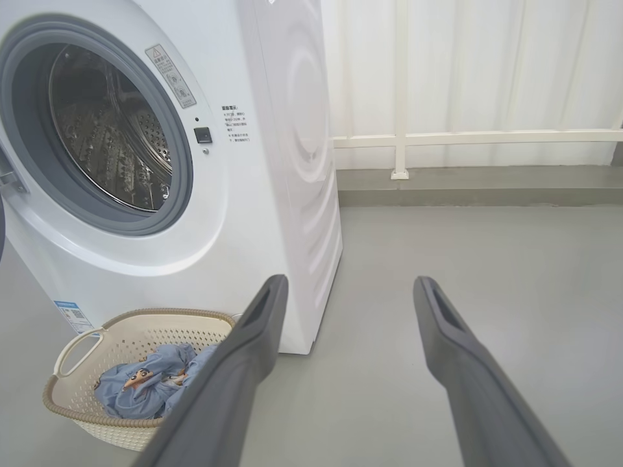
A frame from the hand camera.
### Depth-wise, point (527, 35) or point (126, 189): which comes first?
point (126, 189)

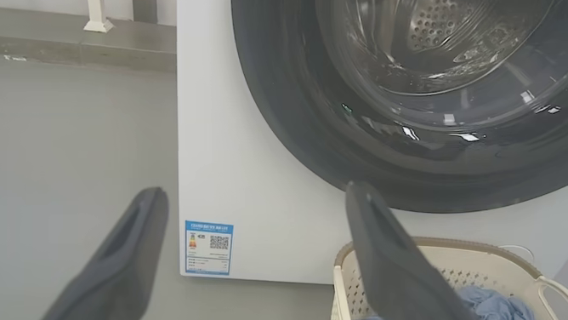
### Depth-wise, point (291, 305) or point (560, 111): which comes first?
point (560, 111)

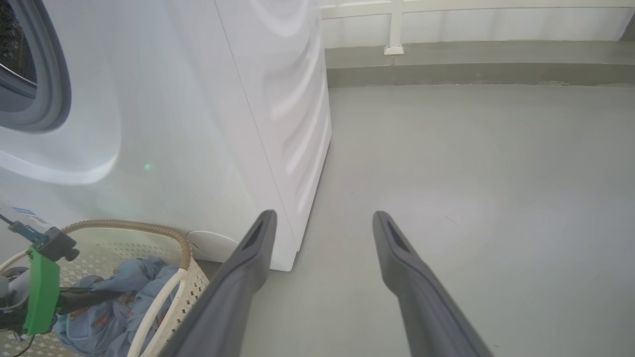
### Depth-wise, point (468, 78) or point (135, 271): which comes first?
point (135, 271)

